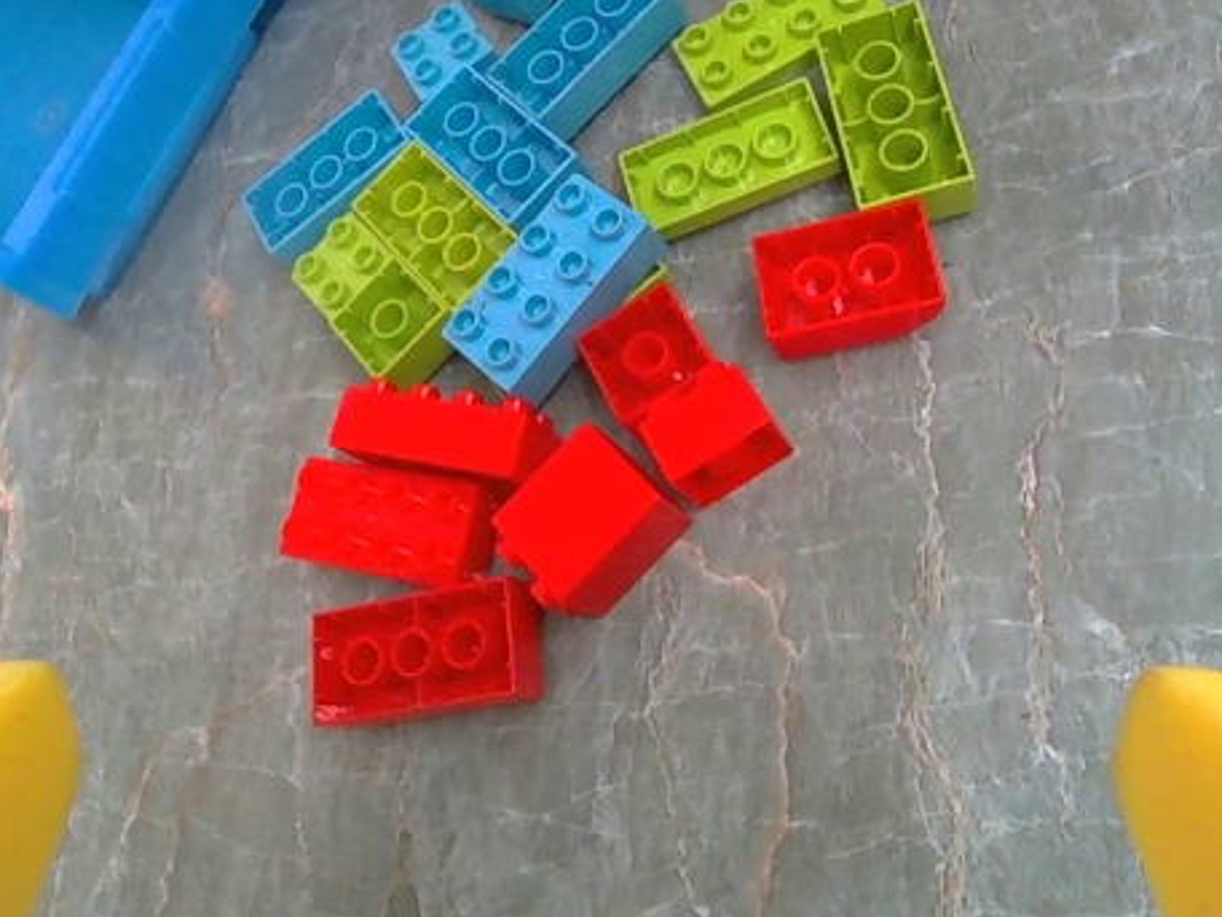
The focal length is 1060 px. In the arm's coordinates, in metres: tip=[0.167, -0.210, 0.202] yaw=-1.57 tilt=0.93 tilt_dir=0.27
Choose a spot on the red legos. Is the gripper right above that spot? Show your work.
Red legos: at (432, 534)
Where the gripper would land: (872, 768)
Offset right in the picture ~ -0.115 m
Offset up in the picture ~ 0.064 m
Picture right, in the arm's axes = (cos(yaw), sin(yaw)) = (cos(-1.57), sin(-1.57)) = (0.001, -1.000)
Picture up, in the arm's axes = (-sin(yaw), cos(yaw)) = (1.000, 0.001)
Move = offset right * picture right + offset up * picture up = -0.115 * (0.001, -1.000) + 0.064 * (1.000, 0.001) = (0.064, 0.115) m
Target = tip + move = (0.167, -0.210) + (0.064, 0.115) = (0.231, -0.095) m
Distance to move = sqrt(0.064**2 + 0.115**2) = 0.132 m
Lined up (within 0.02 m)? 0.132 >= 0.02, so no
